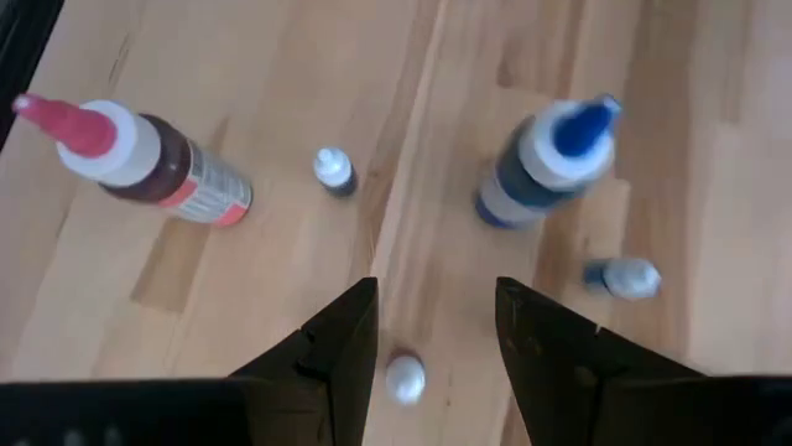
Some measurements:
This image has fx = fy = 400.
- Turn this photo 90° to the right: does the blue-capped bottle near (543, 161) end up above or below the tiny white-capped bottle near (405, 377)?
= below
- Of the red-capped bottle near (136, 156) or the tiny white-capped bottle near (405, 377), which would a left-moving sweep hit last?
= the red-capped bottle
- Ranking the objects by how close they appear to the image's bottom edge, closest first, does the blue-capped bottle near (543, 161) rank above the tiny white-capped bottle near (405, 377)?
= no
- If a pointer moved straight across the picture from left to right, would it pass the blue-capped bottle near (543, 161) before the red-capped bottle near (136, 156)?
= no
